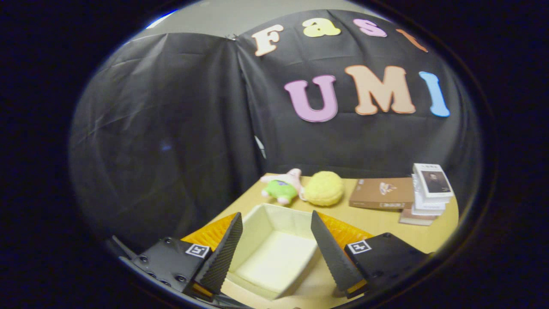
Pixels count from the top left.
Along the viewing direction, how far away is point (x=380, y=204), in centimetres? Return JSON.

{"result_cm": 39.6}

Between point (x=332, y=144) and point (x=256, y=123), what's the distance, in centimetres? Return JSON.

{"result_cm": 59.7}

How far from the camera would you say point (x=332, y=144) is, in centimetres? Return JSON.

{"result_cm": 84.3}

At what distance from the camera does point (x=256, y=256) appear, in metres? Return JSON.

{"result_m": 0.337}

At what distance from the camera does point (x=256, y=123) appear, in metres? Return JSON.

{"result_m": 1.056}

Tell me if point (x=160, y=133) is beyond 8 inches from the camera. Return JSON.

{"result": true}

